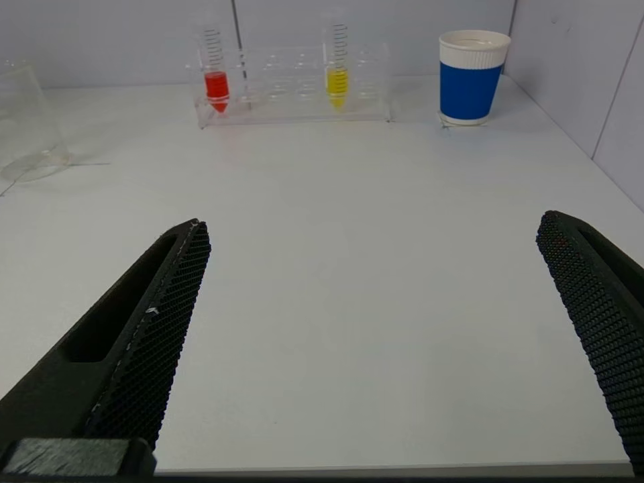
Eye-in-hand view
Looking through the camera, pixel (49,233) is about 15.1 inches away.
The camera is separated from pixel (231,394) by 9.7 inches.
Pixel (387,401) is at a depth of 9.3 inches.
